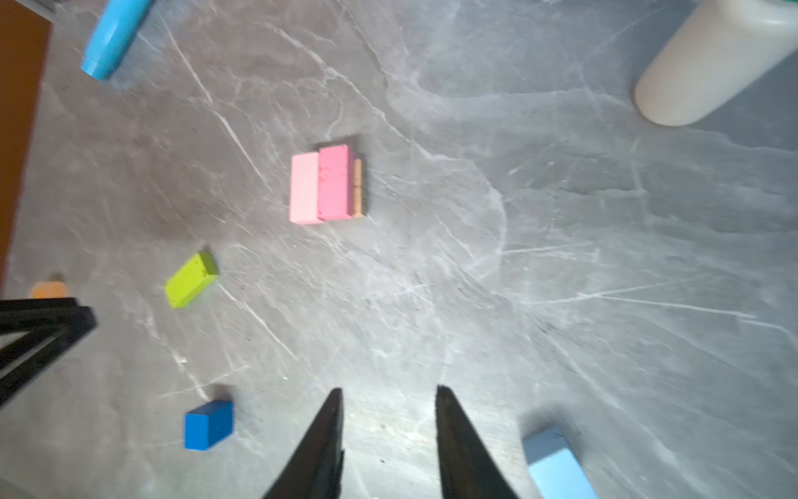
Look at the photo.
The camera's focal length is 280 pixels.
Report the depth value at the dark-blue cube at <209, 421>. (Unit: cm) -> about 26.4 cm
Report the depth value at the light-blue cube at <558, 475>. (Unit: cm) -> about 17.8 cm
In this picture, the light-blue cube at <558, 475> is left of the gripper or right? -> right
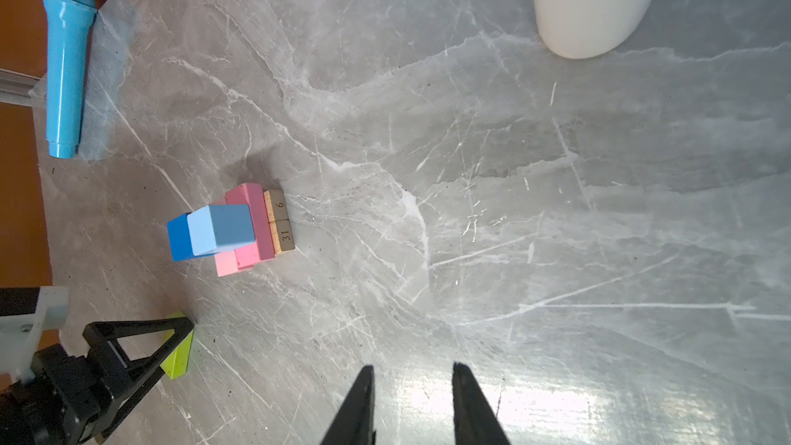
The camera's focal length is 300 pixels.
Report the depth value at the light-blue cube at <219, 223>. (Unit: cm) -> about 21.3 cm
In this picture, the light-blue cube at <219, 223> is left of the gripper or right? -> left
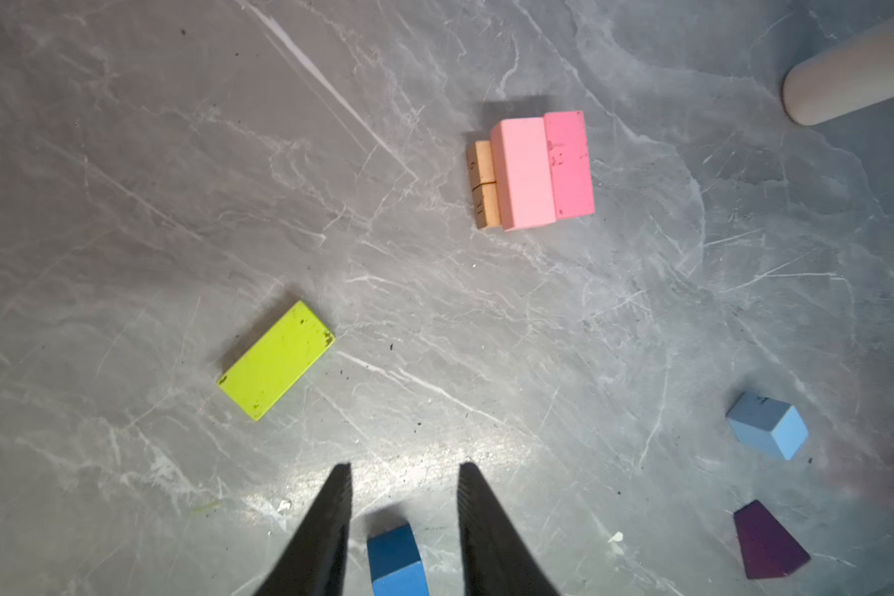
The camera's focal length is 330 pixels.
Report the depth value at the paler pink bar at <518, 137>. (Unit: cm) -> about 20.1 cm
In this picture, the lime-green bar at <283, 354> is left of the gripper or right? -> left
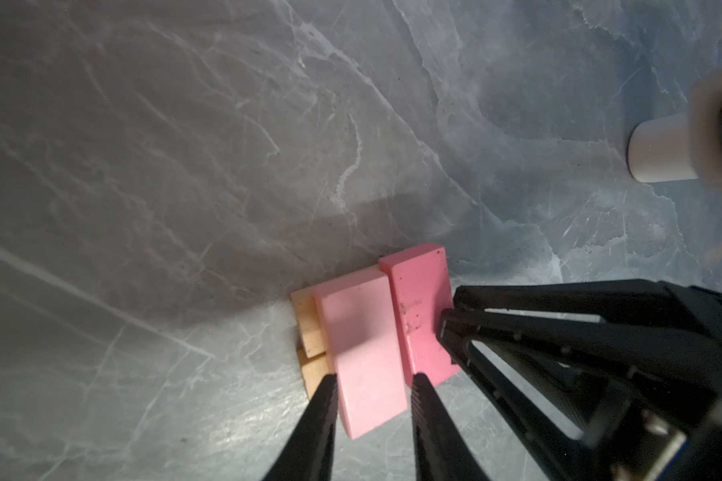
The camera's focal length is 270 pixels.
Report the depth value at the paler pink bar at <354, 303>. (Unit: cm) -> about 10.8 cm
